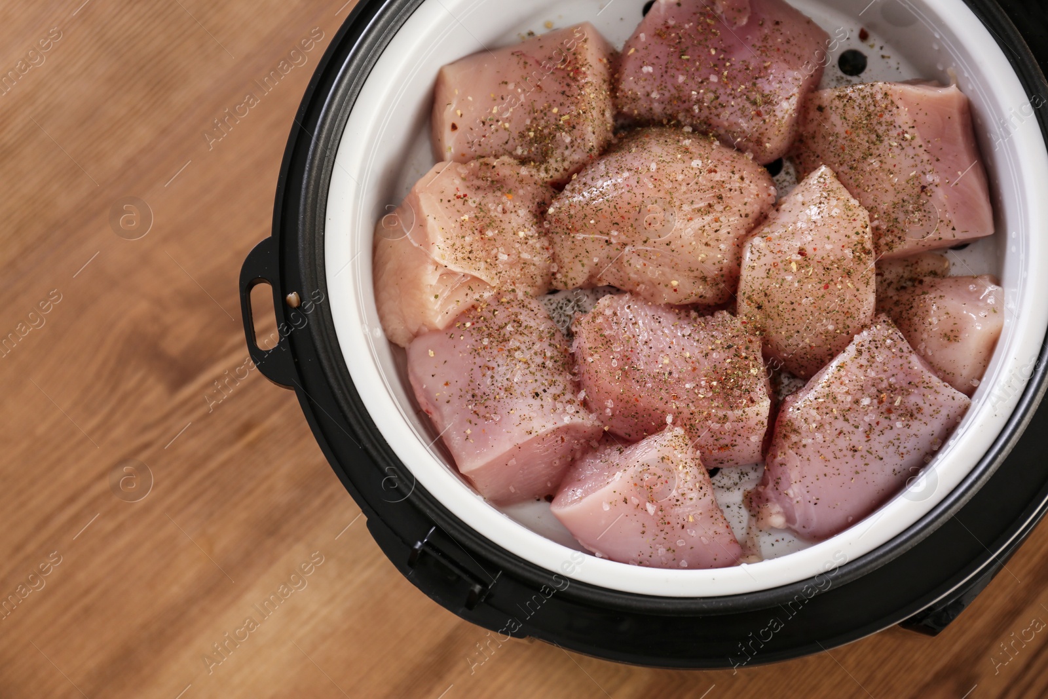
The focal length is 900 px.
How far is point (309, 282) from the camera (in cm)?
25.5
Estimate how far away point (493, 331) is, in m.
0.274
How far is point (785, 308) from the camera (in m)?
0.270
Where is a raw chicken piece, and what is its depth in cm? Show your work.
Pixel: (659, 218)
Endpoints: (555, 243), (775, 188)
Apparent span = √((775 - 555)² + (243 - 188)²) = 227 px
Real span ≈ 6.9 cm
Depth = focal length · real span / apparent span = 900 · 6.9 / 227 = 27.4 cm
